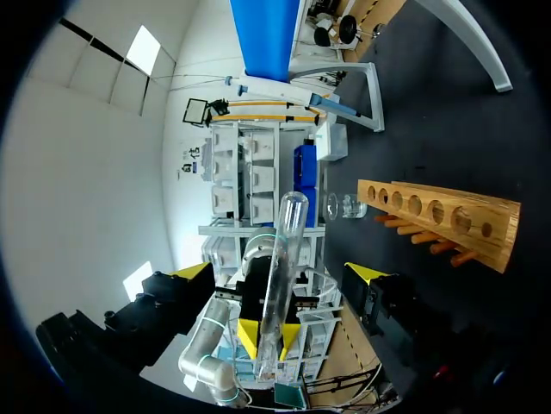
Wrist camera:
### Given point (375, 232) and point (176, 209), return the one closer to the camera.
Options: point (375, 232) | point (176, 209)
point (375, 232)

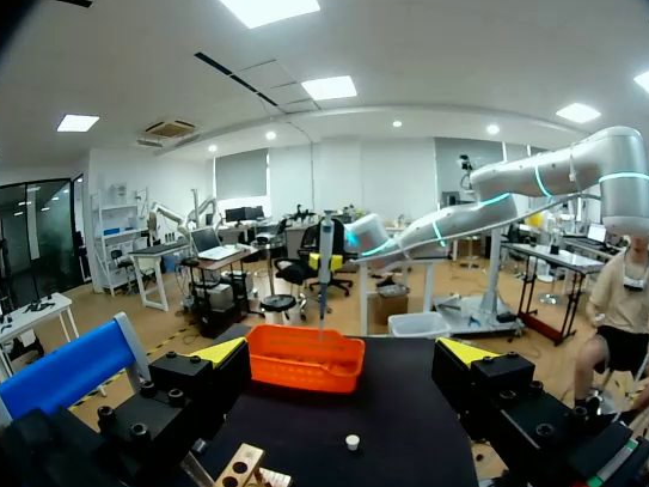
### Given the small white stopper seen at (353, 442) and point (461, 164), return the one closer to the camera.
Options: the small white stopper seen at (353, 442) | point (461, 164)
the small white stopper seen at (353, 442)

